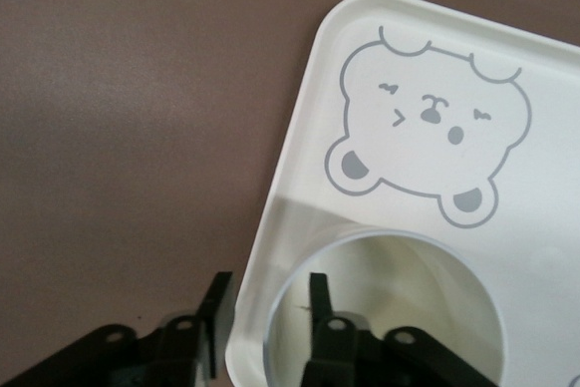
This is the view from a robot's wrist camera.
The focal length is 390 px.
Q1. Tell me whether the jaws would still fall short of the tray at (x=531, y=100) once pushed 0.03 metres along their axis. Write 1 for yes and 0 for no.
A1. 1

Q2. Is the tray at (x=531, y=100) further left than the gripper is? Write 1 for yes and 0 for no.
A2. 0

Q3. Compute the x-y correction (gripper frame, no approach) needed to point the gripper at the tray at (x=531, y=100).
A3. right: 0.135 metres, up: 0.092 metres

